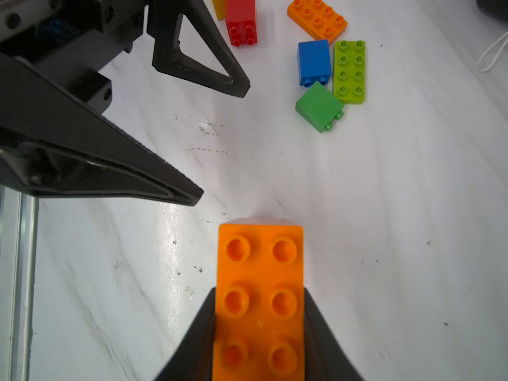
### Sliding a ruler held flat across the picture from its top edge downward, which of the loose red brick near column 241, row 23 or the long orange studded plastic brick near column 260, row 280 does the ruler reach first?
the loose red brick

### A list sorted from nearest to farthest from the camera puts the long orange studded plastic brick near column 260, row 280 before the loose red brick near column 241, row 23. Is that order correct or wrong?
correct

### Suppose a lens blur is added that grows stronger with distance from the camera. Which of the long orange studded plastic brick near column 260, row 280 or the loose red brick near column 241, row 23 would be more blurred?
the loose red brick

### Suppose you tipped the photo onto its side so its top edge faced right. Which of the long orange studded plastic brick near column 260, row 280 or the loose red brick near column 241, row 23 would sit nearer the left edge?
the long orange studded plastic brick

